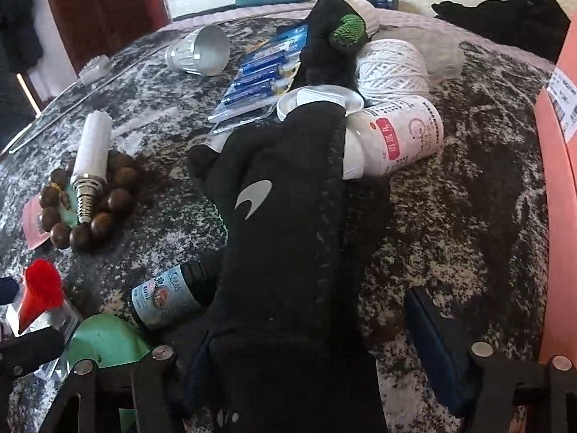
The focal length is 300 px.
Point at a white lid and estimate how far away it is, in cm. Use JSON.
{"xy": [354, 151], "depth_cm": 16.2}
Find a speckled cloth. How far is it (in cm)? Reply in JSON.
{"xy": [469, 225], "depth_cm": 16.4}
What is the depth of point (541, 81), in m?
0.288
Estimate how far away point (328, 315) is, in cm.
8.5
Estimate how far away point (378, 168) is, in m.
0.169
